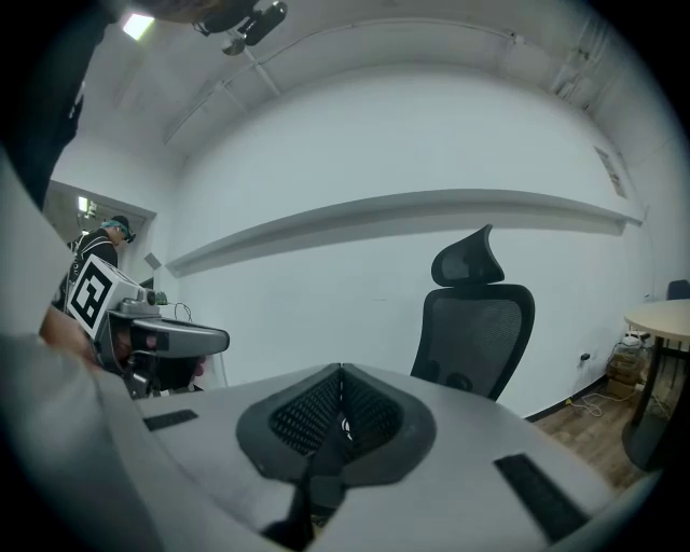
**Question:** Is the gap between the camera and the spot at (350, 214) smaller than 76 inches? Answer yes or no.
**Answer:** yes

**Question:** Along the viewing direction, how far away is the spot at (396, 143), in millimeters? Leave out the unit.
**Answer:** 702

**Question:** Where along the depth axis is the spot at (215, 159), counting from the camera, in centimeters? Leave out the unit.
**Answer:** 110.1

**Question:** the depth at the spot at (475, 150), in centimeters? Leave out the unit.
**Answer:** 59.4

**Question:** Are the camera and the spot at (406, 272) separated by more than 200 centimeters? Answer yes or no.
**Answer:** no

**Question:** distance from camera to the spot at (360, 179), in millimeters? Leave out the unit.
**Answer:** 730

